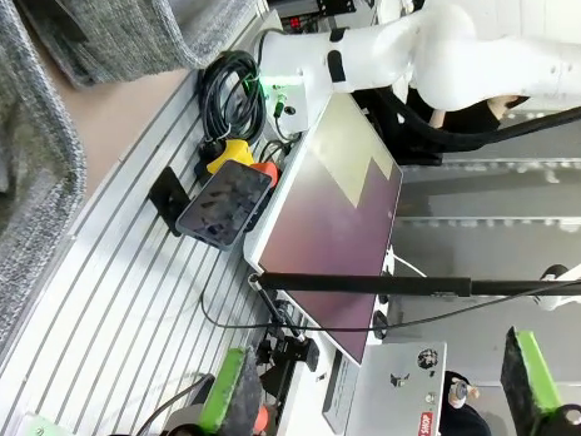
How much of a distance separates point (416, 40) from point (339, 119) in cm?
35.8

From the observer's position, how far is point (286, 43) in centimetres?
77.3

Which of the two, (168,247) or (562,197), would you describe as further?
(562,197)

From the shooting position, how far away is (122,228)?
1.659ft

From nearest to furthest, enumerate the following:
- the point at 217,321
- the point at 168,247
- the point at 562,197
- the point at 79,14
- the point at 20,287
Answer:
the point at 20,287
the point at 79,14
the point at 168,247
the point at 217,321
the point at 562,197

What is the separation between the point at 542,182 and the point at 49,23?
347.8 cm

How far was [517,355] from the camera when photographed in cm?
12.1

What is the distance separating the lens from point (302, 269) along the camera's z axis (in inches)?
31.43

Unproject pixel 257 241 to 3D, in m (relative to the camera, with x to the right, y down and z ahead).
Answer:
(-0.053, 0.037, 0.722)

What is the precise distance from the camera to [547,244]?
2724 millimetres

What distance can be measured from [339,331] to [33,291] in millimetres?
697

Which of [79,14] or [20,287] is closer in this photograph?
[20,287]

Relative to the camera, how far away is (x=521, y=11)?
8.957ft

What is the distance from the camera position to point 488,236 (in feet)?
9.65

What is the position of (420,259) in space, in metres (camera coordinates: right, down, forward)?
(0.891, 0.286, 3.029)

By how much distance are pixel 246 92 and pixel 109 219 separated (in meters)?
0.35

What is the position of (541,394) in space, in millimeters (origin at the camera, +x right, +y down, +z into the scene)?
(66, 46, 101)

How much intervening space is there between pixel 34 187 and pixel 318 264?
0.68m

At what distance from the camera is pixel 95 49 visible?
23.2cm

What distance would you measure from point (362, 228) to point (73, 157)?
863 mm

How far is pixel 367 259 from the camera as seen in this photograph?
3.269 ft

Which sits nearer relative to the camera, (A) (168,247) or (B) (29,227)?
(B) (29,227)

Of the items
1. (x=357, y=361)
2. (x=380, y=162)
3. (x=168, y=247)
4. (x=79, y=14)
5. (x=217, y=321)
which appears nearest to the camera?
(x=79, y=14)
